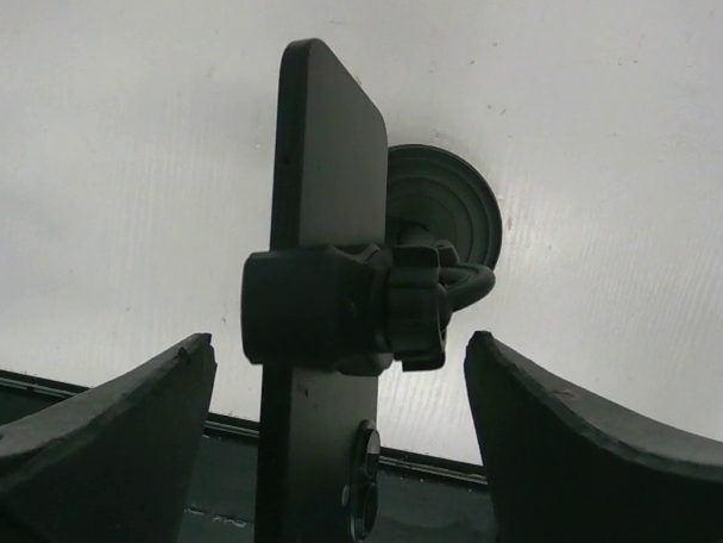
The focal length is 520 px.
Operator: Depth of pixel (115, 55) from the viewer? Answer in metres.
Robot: Somewhere near 0.316 m.
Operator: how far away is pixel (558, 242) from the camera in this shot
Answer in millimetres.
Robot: It's 331 mm away.
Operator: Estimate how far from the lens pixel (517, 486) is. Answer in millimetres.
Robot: It's 105 mm away.
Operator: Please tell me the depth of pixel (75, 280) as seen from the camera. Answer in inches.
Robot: Approximately 13.4 in.
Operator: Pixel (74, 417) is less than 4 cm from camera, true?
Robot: no
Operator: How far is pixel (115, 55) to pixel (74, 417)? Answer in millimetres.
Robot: They're about 306 mm apart.
